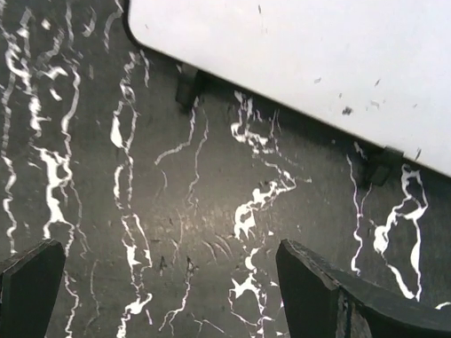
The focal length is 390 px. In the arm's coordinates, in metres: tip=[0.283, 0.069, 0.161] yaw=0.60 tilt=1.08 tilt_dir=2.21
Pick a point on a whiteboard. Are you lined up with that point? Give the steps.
Whiteboard: at (437, 59)
Where the gripper would land if it went straight down: (188, 265)
Offset right in the picture ≈ 0.155 m
Offset up in the picture ≈ 0.117 m
Picture right, in the arm's axes = (cos(yaw), sin(yaw)) = (cos(0.60), sin(0.60)) = (0.825, 0.565)
Picture up, in the arm's axes = (-sin(yaw), cos(yaw)) = (-0.565, 0.825)
Move = offset right × picture right + offset up × picture up = 0.155 × (0.825, 0.565) + 0.117 × (-0.565, 0.825) = (0.062, 0.184) m
Goal = tip + move = (0.283, 0.069) + (0.062, 0.184) = (0.345, 0.253) m
Length of the move = √(0.062² + 0.184²) = 0.194 m
Lined up (within 0.02 m)? 0.194 ≥ 0.02, so no
